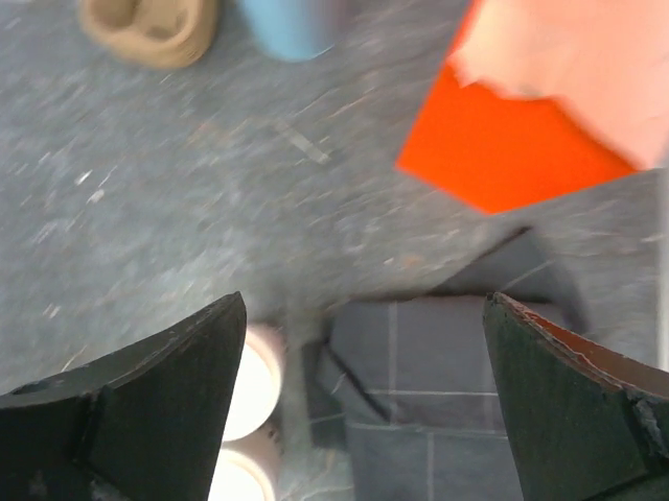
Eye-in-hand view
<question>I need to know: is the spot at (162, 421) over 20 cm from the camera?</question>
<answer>no</answer>
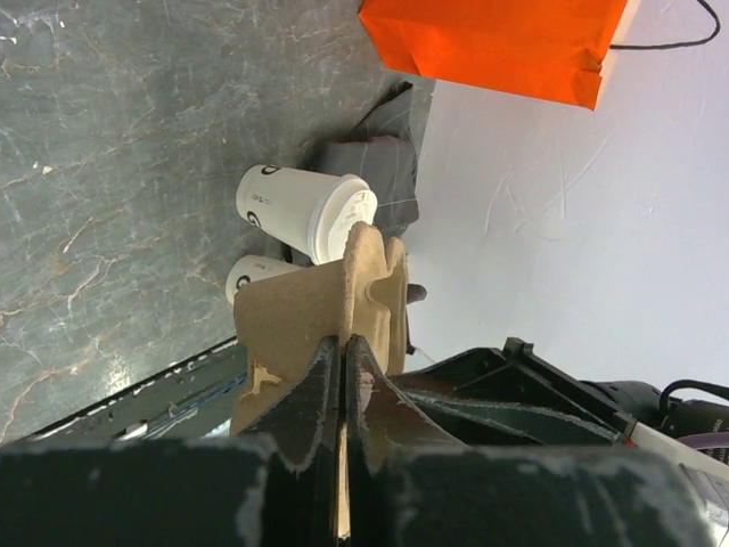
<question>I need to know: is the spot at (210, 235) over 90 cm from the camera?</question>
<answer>no</answer>
